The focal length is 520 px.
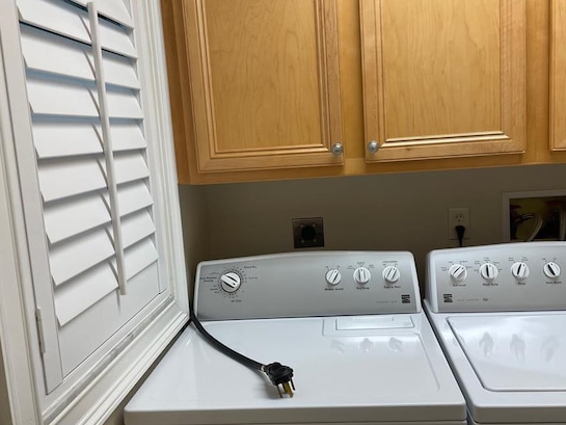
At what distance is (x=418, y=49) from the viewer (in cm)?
120

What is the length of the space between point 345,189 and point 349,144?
0.36 metres

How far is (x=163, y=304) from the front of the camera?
3.98 ft

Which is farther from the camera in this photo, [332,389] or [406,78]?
[406,78]

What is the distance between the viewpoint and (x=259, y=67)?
1.24 metres

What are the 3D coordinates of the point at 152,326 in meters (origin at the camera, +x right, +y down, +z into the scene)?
(-0.28, 0.25, 1.13)

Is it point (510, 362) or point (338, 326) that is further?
point (338, 326)

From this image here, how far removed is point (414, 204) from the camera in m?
1.60

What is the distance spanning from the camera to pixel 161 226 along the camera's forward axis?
121 centimetres

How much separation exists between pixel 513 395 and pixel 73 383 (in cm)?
73

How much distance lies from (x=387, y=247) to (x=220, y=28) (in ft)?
2.73

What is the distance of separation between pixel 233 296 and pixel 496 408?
702mm

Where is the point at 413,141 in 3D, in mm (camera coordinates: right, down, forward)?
(316, -171, 1238)

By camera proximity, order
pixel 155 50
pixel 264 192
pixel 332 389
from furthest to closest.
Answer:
1. pixel 264 192
2. pixel 155 50
3. pixel 332 389

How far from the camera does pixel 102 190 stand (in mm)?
913

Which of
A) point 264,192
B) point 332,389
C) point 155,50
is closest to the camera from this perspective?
point 332,389

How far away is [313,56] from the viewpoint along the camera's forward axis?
1228 mm

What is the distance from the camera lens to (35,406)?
0.70 metres

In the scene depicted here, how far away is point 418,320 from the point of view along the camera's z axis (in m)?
1.25

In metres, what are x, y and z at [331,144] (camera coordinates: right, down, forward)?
(0.12, -0.17, 1.26)

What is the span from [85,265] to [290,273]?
62 cm

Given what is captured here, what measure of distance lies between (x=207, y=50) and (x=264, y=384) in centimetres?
78

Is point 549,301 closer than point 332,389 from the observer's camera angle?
No
